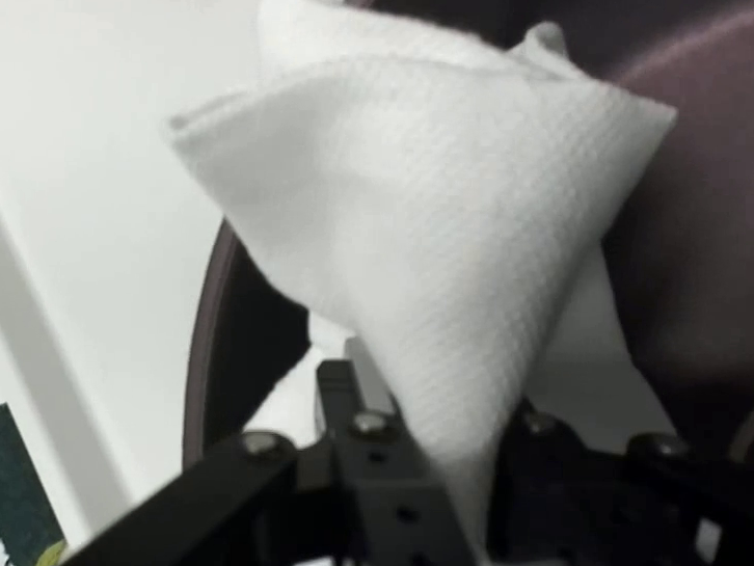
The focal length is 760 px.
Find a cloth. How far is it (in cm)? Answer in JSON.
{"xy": [418, 169], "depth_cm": 12.5}
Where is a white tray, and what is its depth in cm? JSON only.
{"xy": [53, 36], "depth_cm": 32.3}
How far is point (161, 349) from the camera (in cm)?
28.9
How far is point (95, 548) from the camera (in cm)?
9.8
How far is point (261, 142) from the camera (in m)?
0.136
